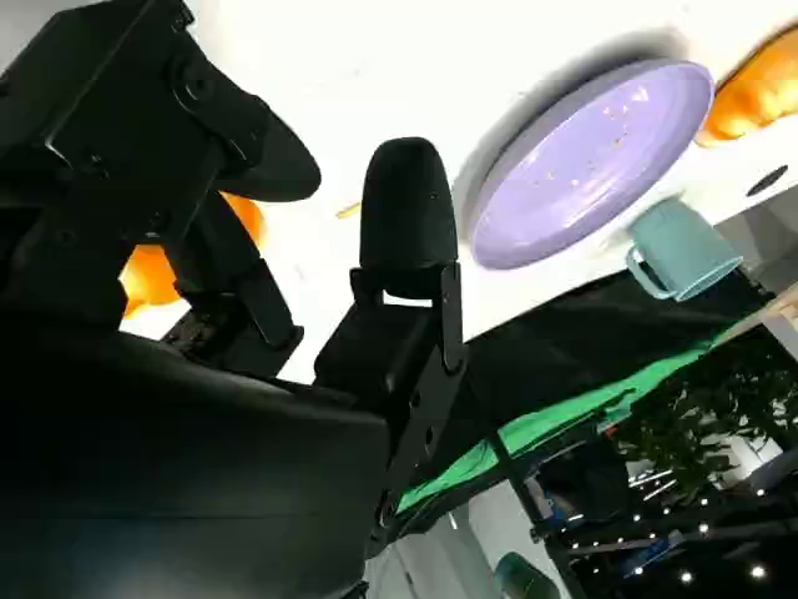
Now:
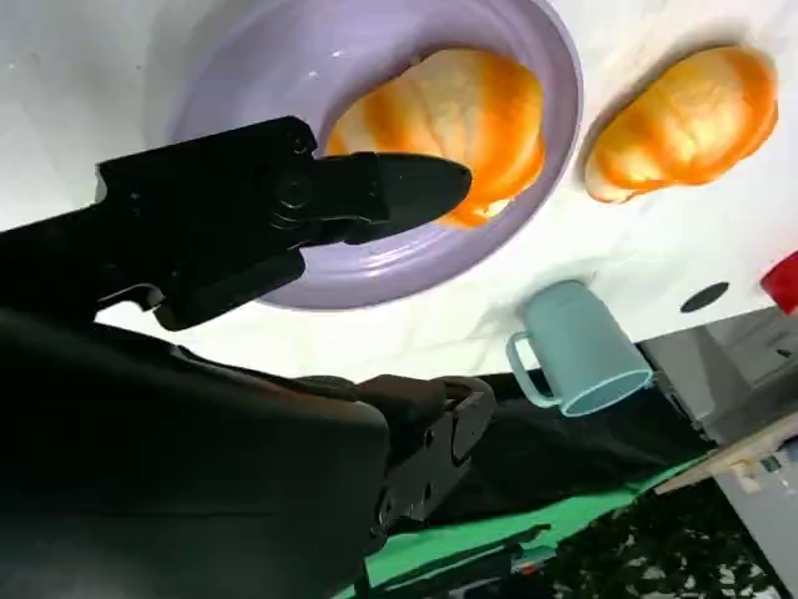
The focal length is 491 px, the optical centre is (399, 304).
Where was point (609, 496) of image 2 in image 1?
[684, 355]
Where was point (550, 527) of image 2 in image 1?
[635, 390]
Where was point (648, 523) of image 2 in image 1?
[702, 376]
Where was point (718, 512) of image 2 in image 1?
[766, 354]
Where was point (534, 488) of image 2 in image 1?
[622, 361]
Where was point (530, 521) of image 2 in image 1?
[620, 387]
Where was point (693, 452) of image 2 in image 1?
[755, 306]
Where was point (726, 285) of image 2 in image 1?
[785, 167]
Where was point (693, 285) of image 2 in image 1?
[758, 176]
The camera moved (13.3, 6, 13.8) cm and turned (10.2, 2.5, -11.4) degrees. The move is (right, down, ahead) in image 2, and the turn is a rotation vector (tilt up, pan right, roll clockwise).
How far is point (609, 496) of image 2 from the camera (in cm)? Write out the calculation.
Match in image 1: (684, 355)
Lens distortion: small
Corrected for the turn = (684, 355) rotated by (-10.2, -2.5, 11.4) degrees = (644, 499)
Shift in x = 644 - 609 = 35 px
Pixels from centre = 644 - 399 = 245 px
Depth = (focal length · move right - pixels from centre · move ahead) / shift = (491 · 13.3 - 245 · 13.8) / 35 = (6530.3 - 3381) / 35 = 3149.3 / 35 = 90.0 cm
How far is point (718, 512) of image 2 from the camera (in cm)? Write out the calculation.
Match in image 1: (766, 354)
Lens distortion: small
Corrected for the turn = (766, 354) rotated by (-10.2, -2.5, 11.4) degrees = (724, 513)
Shift in x = 724 - 718 = 6 px, too small to triangulate
Estimated depth ≈ 313.2 cm
